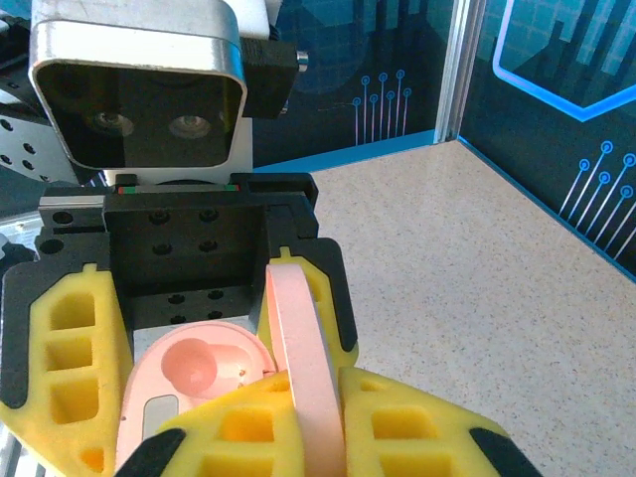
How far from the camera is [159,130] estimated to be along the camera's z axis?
9.6cm

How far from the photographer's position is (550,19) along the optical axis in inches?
22.75

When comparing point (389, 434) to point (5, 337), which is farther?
point (5, 337)

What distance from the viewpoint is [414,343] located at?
47.0cm

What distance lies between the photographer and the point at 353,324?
0.128 meters

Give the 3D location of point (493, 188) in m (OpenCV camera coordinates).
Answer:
(0.310, -0.097, 0.691)

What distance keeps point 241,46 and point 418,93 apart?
79.3 cm

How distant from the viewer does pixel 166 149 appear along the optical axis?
103 mm

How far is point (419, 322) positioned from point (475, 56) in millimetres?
556

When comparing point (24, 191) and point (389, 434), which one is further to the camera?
point (24, 191)

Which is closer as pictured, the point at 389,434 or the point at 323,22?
the point at 389,434

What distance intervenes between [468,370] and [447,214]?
0.930 feet

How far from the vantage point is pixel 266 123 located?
74.7 centimetres

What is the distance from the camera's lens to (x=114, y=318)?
4.36 inches

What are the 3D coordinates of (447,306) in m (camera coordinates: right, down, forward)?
(0.168, 0.084, 0.508)

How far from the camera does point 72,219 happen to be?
0.129 m

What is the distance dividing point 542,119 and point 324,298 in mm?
660
